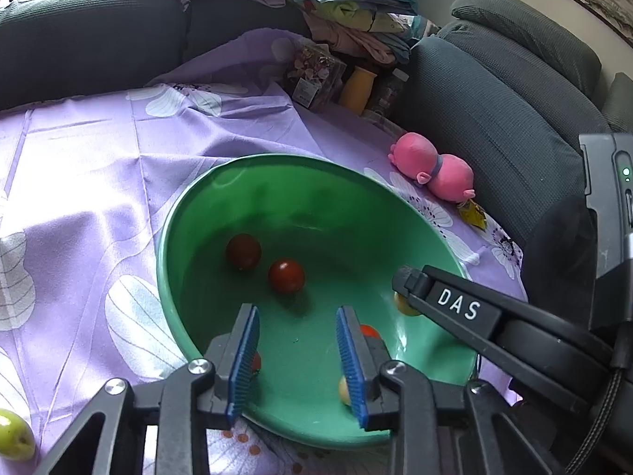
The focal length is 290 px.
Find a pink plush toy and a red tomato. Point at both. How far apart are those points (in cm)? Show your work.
Pink plush toy: pixel (446, 175), depth ≈ 46.1 cm
Red tomato: pixel (286, 275), depth ≈ 20.8 cm
Offset in the image plane ≈ 30.9 cm
Depth offset = 46.1 - 20.8 = 25.3 cm
Distance = √(offset in the image plane² + depth offset²) = √(30.9² + 25.3²) = 39.9 cm
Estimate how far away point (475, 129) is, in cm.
53.8
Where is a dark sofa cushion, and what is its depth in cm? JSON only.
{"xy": [452, 101], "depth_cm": 56.4}
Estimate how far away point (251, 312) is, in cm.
11.2
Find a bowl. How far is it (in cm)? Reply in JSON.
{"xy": [314, 213], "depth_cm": 25.4}
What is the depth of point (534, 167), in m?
0.47
